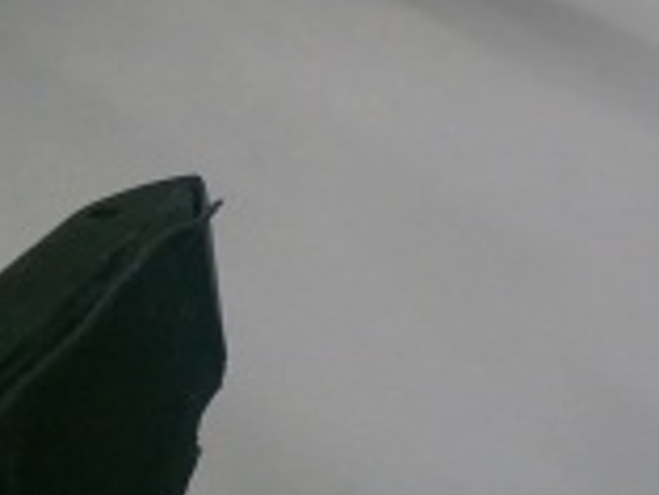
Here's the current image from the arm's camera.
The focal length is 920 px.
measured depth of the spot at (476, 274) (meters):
0.21
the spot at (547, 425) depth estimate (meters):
0.18
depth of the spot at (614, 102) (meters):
0.26
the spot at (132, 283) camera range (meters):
0.08
